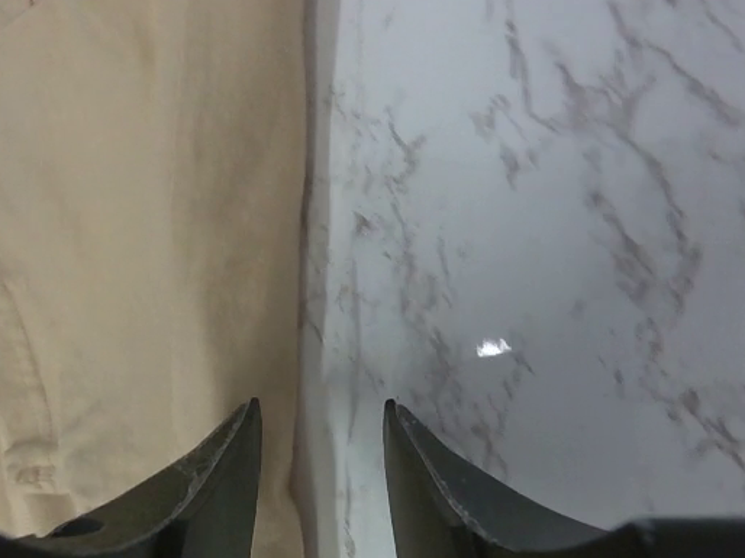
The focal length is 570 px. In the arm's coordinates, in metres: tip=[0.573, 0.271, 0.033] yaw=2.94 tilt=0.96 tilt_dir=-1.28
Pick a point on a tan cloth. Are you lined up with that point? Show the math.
Tan cloth: pixel (115, 131)
Where the gripper would land if it went straight down: (352, 409)
Error right in the picture ≈ -0.093 m
Error up in the picture ≈ 0.091 m
Picture right, in the arm's axes = (cos(yaw), sin(yaw)) = (cos(2.94), sin(2.94)) = (-0.980, 0.200)
Picture up, in the arm's axes = (-sin(yaw), cos(yaw)) = (-0.200, -0.980)
Move = error right * picture right + error up * picture up = -0.093 * (-0.980, 0.200) + 0.091 * (-0.200, -0.980) = (0.073, -0.108) m
New position = tip + move = (0.573, 0.271) + (0.073, -0.108) = (0.646, 0.163) m
Distance to move = sqrt(0.073^2 + (-0.108)^2) = 0.130 m
Lined up (within 0.02 m)? 0.130 >= 0.02, so no
